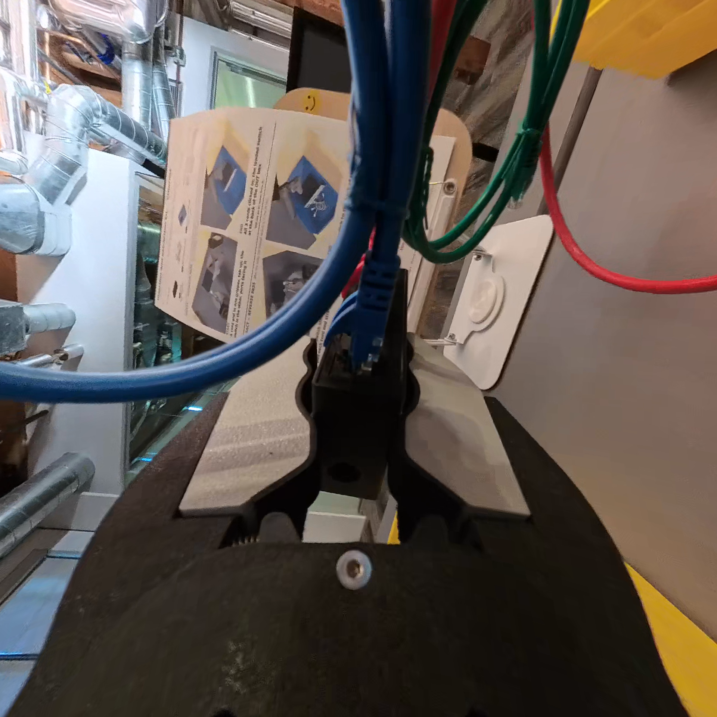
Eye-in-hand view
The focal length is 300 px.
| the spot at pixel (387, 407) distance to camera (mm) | 82 |
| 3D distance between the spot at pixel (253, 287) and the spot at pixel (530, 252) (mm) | 349 |
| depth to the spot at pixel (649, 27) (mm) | 206 |
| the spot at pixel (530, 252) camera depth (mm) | 369 |
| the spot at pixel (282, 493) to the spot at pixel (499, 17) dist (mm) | 3486 |
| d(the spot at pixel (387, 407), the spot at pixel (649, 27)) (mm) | 332 |
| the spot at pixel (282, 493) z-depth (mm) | 67 |
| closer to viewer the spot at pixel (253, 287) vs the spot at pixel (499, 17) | spot at pixel (253, 287) |
